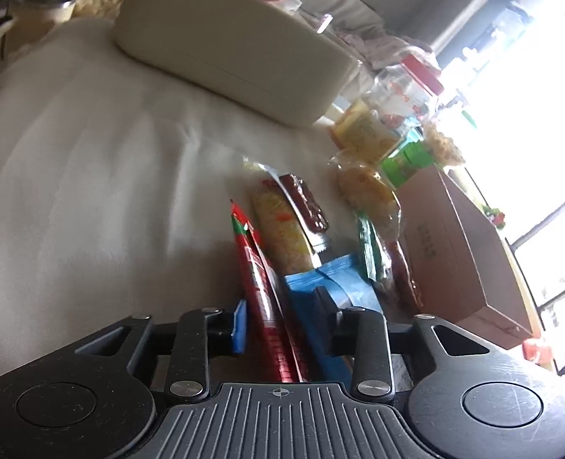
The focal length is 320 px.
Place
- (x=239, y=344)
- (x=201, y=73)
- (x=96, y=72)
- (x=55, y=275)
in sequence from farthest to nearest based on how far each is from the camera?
1. (x=201, y=73)
2. (x=96, y=72)
3. (x=55, y=275)
4. (x=239, y=344)

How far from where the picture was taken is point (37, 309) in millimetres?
109

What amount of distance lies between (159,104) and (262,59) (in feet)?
0.329

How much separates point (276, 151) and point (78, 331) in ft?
0.739

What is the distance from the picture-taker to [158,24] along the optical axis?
21.5 centimetres

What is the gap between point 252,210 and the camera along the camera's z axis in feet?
0.744

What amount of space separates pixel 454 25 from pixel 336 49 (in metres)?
2.020

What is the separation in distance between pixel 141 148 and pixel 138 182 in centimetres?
3.0

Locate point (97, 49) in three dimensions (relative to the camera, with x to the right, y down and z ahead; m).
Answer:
(-0.168, -0.163, 0.219)

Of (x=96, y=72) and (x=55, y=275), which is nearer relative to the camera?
(x=55, y=275)

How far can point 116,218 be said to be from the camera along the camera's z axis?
16.0cm

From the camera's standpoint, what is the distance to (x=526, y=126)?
240.0cm

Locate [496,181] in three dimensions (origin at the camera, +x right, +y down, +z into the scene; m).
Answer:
(2.231, -0.478, 2.743)

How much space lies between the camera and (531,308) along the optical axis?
2102mm

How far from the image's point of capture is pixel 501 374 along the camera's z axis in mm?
57

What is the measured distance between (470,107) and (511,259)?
5.810ft

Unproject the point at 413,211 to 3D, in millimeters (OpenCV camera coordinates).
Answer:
(155, -21, 355)

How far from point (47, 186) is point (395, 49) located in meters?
1.803

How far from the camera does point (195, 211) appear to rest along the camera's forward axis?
196 millimetres

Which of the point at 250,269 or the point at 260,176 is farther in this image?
the point at 260,176

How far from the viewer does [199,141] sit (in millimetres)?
233

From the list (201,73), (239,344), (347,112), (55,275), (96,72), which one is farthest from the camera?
(347,112)

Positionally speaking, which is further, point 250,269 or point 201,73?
point 201,73
